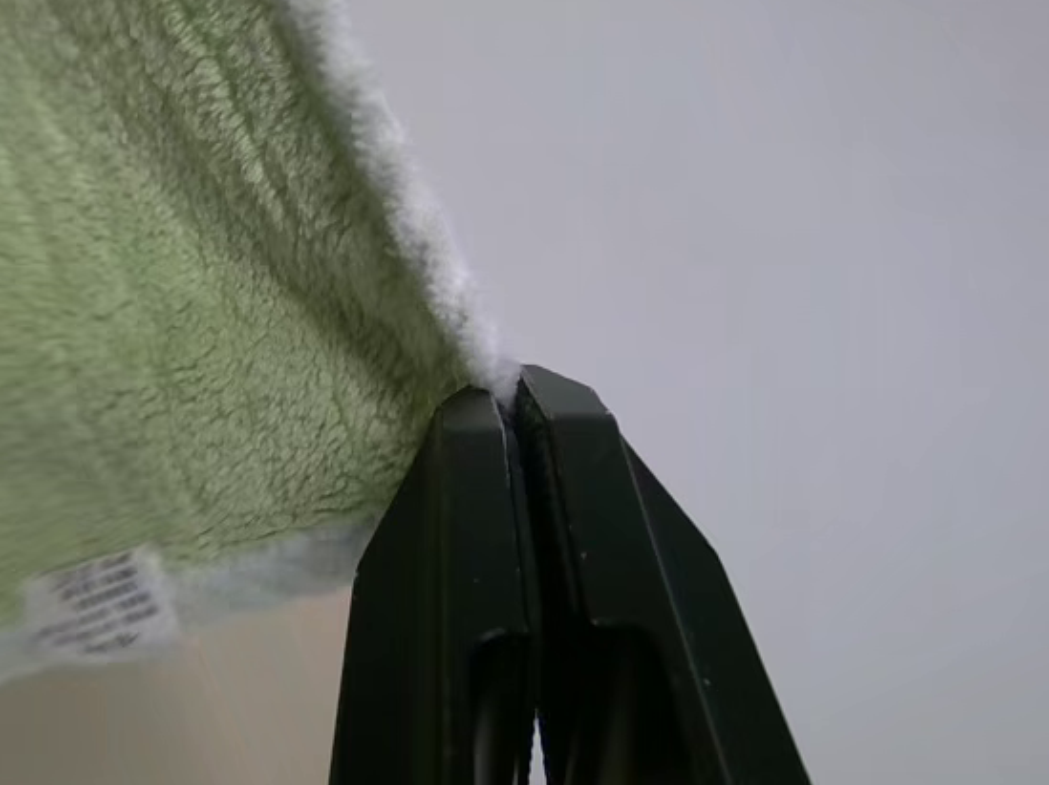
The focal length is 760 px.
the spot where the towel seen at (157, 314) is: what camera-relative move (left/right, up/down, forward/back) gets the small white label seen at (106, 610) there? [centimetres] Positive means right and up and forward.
1.0, 4.3, -0.7
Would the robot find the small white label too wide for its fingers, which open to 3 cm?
no
